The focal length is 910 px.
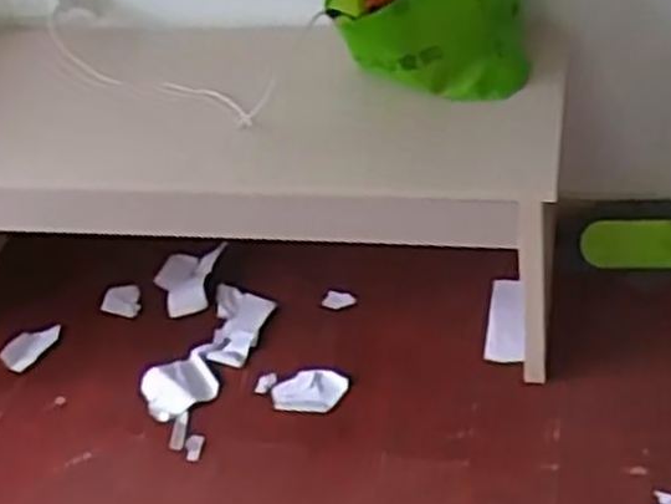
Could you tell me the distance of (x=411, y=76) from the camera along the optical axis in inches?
55.29

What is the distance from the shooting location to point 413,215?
134.9cm

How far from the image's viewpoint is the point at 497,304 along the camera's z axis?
169.9 centimetres

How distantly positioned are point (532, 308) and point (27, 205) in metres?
0.822

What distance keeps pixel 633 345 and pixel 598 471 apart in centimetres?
32.4

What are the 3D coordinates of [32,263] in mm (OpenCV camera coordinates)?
(-593, 24, 1893)

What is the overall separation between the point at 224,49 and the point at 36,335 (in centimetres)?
74.6

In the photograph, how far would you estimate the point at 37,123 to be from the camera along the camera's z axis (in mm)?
1539

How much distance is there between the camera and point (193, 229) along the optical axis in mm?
1475

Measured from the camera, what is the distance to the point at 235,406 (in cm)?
171.7

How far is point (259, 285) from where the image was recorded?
6.132ft

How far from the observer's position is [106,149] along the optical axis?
149.9cm

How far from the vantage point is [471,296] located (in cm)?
173.2

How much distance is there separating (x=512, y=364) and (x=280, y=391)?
434mm

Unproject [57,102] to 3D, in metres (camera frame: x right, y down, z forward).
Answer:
(-0.446, -0.241, 1.560)

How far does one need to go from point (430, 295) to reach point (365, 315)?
132 millimetres

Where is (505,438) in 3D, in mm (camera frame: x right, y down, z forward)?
(289, 316, 1519)

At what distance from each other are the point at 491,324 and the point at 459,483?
1.072 feet
